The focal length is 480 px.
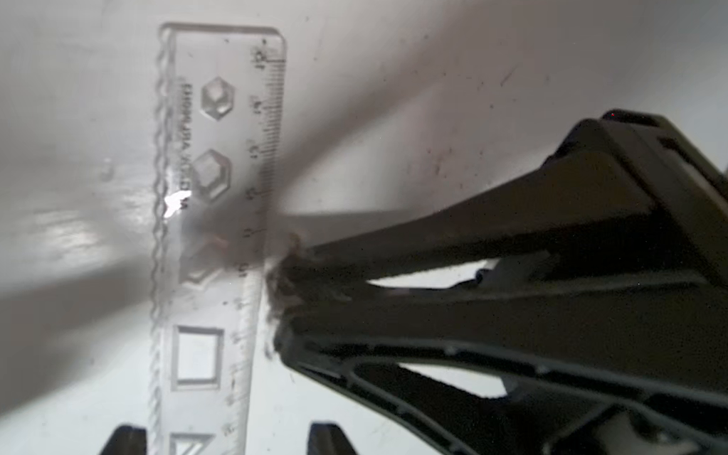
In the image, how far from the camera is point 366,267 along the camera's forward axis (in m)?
0.118

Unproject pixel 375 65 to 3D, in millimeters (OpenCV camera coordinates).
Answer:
(2, -41, 132)

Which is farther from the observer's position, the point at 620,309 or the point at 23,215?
the point at 620,309

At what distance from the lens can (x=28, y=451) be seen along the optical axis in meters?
0.095

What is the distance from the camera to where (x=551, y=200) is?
0.416 feet

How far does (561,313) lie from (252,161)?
2.76 inches

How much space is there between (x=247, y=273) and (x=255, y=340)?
23 millimetres

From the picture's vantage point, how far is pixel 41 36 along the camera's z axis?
0.215 ft

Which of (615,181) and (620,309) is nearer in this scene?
(620,309)

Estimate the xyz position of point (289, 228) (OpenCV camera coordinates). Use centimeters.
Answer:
(-2.1, 0.0, 13.3)

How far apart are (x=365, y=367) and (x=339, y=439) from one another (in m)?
0.034

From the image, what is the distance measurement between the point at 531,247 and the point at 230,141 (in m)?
0.071

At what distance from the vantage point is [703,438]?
0.108 m

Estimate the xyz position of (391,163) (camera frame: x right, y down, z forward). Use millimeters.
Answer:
(7, -19, 155)

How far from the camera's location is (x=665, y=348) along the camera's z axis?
108 mm

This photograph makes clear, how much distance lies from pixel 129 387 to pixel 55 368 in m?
0.021

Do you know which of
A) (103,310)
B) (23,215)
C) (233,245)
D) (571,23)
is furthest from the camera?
(571,23)

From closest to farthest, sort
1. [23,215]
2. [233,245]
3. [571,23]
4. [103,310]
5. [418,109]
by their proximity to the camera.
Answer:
[23,215]
[103,310]
[233,245]
[418,109]
[571,23]

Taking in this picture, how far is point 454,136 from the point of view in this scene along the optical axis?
178mm

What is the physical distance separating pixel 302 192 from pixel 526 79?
0.372 ft

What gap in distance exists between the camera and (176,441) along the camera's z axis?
130mm

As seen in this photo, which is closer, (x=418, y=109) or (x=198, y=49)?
(x=198, y=49)

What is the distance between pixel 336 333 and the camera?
0.107 metres
